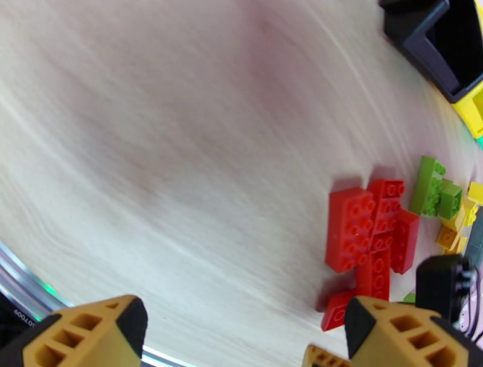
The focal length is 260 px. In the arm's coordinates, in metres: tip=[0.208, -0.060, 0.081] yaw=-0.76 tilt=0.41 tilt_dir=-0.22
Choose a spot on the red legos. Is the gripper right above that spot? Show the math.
Red legos: at (369, 236)
Spot straight below the gripper: (203, 234)
Error right in the picture: about 0.131 m
Error up in the picture: about -0.017 m
Picture right, in the arm's axes = (cos(yaw), sin(yaw)) = (cos(-0.76), sin(-0.76)) = (0.725, -0.689)
Picture up, in the arm's axes = (-sin(yaw), cos(yaw)) = (0.689, 0.725)
Move = error right * picture right + error up * picture up = 0.131 * (0.725, -0.689) + (-0.017) * (0.689, 0.725) = (0.083, -0.103) m
New position = tip + move = (0.208, -0.060) + (0.083, -0.103) = (0.291, -0.163) m
Length of the move = sqrt(0.083^2 + (-0.103)^2) = 0.132 m
Lined up (within 0.02 m)? 0.132 >= 0.02, so no
